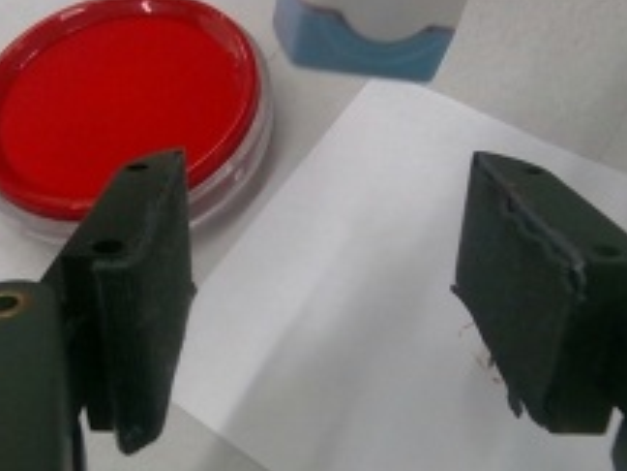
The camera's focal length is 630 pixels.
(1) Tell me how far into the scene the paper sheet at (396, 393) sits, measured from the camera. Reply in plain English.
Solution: The distance between the lens and the paper sheet at (396, 393) is 13 cm.
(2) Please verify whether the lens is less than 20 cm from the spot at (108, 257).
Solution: yep
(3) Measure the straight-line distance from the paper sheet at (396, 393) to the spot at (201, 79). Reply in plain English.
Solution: Between the paper sheet at (396, 393) and the spot at (201, 79), the distance is 9 cm.
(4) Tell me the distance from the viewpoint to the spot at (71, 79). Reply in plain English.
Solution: In this image, the depth of the spot at (71, 79) is roughly 17 cm.
